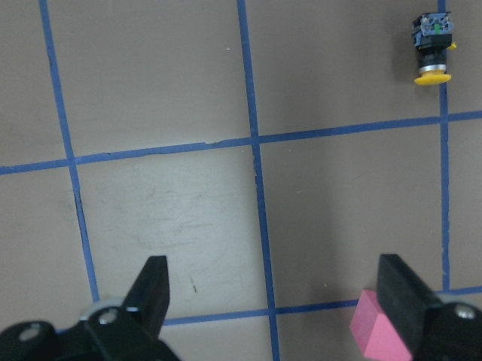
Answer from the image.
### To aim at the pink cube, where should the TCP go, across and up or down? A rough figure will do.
right by 144 mm, down by 212 mm

